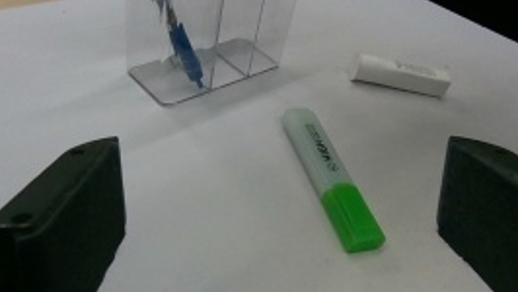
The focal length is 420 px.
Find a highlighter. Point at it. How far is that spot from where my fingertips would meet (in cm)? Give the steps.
Where the fingertips would meet: pixel (285, 158), depth ≈ 11.4 cm
Highlighter: pixel (330, 176), depth ≈ 27.4 cm
Forward = object depth - fingertip depth = 27.4 - 11.4 = 16.0 cm
Right of the fingertips ≈ 4.3 cm
Down from the fingertips ≈ 2.2 cm
Distance = sqrt(forward^2 + right^2 + down^2) = sqrt(16.0^2 + 4.3^2 + 2.2^2) = 16.7 cm
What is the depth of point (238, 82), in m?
0.362
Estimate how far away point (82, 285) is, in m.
0.075
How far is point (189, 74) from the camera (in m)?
0.313
